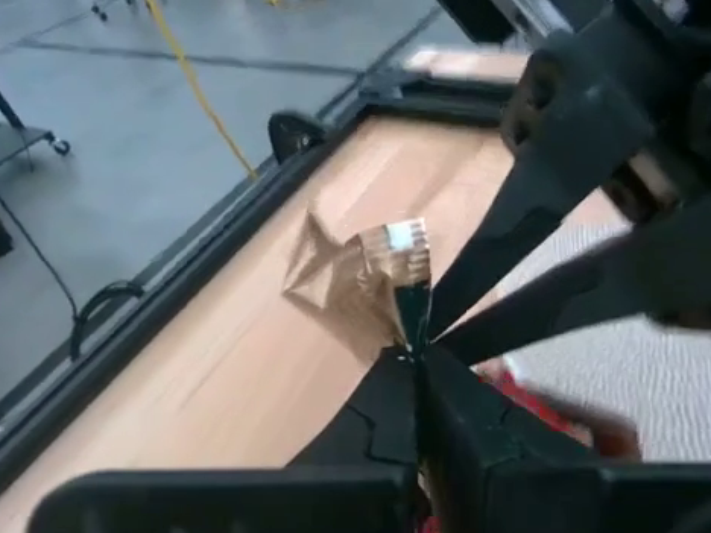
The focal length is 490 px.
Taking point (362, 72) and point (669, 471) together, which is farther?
point (362, 72)

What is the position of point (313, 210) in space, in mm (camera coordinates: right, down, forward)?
(-37, -50, 438)

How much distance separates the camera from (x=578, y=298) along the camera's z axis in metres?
0.108

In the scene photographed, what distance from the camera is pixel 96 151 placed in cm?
252.0

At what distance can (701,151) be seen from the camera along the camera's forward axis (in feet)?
0.332

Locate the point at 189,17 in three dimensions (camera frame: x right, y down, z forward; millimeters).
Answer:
(-1317, -1972, 3907)

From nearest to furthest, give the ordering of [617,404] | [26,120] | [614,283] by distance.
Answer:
[614,283]
[617,404]
[26,120]

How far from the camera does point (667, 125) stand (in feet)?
0.345

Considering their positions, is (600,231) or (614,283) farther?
(600,231)

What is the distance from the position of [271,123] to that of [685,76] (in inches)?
17.73

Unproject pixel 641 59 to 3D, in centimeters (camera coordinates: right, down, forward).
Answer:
(5.9, -4.2, 10.0)

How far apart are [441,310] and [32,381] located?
5.634 feet

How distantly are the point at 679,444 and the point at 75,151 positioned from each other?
291.7 cm

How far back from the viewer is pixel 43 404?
315 mm

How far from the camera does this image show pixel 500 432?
0.215ft

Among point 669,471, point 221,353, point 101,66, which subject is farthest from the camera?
point 101,66

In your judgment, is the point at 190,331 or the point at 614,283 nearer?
the point at 614,283

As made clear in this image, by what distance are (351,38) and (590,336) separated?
9.998ft

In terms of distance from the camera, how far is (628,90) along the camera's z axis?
3.96 inches

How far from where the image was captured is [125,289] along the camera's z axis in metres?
1.376

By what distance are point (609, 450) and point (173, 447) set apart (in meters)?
0.241

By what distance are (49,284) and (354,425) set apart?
2060 mm

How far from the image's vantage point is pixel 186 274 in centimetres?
38.2
